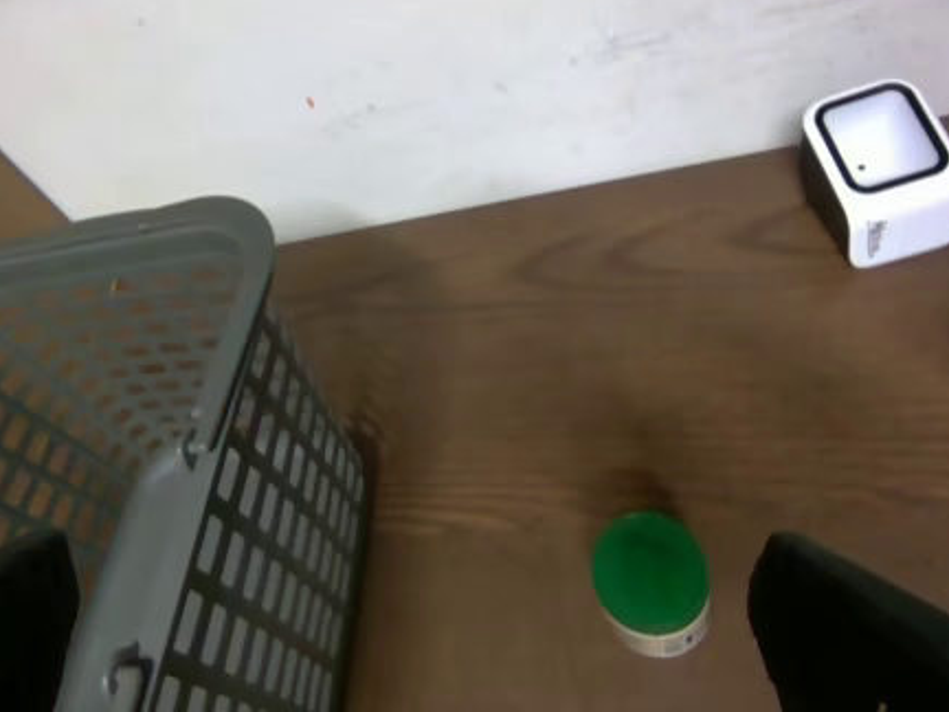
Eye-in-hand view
The forward distance from the fingertips along the gripper's pointing direction to the green-lidded jar at (649, 559) is 9 inches.
To grasp the green-lidded jar at (649, 559), the jaws have to slide right.
